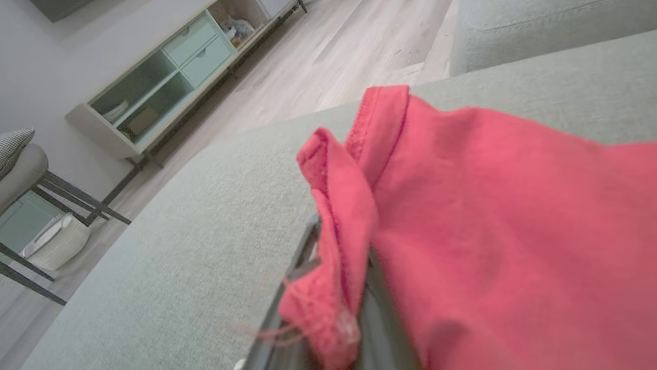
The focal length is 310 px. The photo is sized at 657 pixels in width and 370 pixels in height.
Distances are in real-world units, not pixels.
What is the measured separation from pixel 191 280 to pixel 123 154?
6.231ft

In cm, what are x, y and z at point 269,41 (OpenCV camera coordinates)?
(-51.3, -124.9, 271.2)

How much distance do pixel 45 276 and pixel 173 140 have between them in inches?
41.56

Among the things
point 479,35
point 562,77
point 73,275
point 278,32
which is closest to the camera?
point 562,77

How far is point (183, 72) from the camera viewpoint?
190.9 centimetres

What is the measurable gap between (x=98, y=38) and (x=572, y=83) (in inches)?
93.14

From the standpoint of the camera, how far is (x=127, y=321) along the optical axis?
0.824 ft

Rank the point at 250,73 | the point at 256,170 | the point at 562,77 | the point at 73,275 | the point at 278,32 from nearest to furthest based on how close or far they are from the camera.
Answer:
the point at 562,77 < the point at 256,170 < the point at 73,275 < the point at 250,73 < the point at 278,32

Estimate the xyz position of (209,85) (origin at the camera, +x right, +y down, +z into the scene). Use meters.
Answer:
(-0.784, -0.655, 2.047)

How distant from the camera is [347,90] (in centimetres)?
125.4

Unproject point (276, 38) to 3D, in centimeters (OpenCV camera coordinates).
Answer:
(-44.3, -124.7, 265.1)

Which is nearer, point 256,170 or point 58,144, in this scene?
point 256,170

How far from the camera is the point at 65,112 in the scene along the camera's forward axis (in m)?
1.678

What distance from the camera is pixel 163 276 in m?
0.267

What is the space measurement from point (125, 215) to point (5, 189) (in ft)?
1.830

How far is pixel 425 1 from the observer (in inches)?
58.44

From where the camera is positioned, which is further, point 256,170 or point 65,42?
point 65,42

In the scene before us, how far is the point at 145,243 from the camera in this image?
346 millimetres

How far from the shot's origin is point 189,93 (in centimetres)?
197.4

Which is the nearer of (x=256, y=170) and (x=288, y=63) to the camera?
(x=256, y=170)

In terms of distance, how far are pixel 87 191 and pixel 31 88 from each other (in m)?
0.595

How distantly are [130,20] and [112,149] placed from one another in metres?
0.853

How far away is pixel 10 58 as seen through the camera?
1509mm
